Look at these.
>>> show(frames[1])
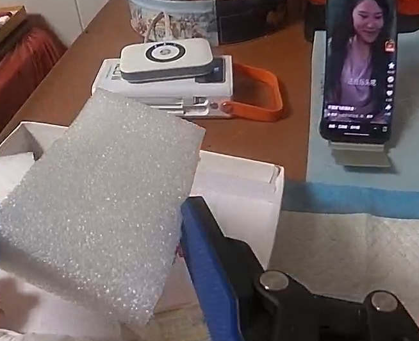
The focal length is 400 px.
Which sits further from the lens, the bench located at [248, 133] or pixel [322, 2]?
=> pixel [322, 2]
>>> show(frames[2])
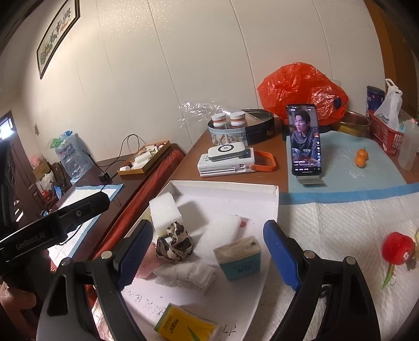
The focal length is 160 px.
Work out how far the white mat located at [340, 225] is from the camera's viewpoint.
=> 8.1 inches
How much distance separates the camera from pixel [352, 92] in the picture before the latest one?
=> 13.8 inches
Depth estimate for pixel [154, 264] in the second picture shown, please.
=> 8.8 inches
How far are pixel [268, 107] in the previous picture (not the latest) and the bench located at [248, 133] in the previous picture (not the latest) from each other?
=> 1.7 inches
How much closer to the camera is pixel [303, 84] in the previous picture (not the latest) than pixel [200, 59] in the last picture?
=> 6.0 inches
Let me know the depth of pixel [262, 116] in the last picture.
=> 23.2 inches
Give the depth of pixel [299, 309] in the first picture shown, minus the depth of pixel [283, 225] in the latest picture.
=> -7.0 inches
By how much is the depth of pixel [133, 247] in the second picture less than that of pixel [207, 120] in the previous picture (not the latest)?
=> 13.1 inches
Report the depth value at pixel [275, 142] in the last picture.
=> 19.8 inches
